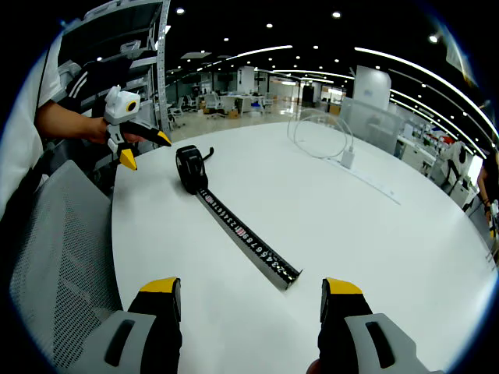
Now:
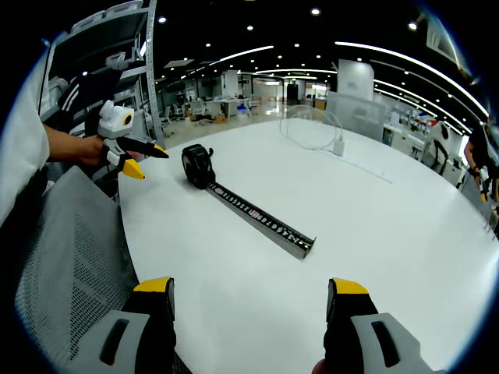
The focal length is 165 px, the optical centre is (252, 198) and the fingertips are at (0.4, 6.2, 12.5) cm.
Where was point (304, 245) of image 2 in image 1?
[288, 277]
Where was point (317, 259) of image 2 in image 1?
[302, 290]
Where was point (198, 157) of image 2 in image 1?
[190, 161]
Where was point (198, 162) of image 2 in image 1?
[189, 166]
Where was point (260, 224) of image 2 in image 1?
[245, 244]
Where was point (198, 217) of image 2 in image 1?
[183, 226]
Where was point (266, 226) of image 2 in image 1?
[250, 248]
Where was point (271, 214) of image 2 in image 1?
[258, 235]
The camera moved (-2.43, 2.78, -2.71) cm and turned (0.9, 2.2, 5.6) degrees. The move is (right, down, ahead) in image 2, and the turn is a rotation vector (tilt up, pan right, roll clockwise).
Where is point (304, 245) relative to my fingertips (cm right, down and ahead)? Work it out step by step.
Match in image 1: (288, 277)
Lens distortion: too large to triangulate
Depth ≈ 19.9 cm
Right of the camera ≈ 6.8 cm
Down from the camera ≈ 6.2 cm
Offset = (right, down, depth) − fingertips = (6.8, 6.2, 19.9) − (0.4, 6.2, 12.5) = (6.4, 0.0, 7.4) cm
Is that point where the fingertips would close? no
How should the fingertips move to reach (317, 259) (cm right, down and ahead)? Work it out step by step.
Match in image 1: (302, 290)
Lens distortion: too large to triangulate
Depth ≈ 19.6 cm
Right of the camera ≈ 8.7 cm
Down from the camera ≈ 8.1 cm
Offset = (right, down, depth) − fingertips = (8.7, 8.1, 19.6) − (0.4, 6.2, 12.5) = (8.3, 1.9, 7.1) cm
Is that point where the fingertips would close? no
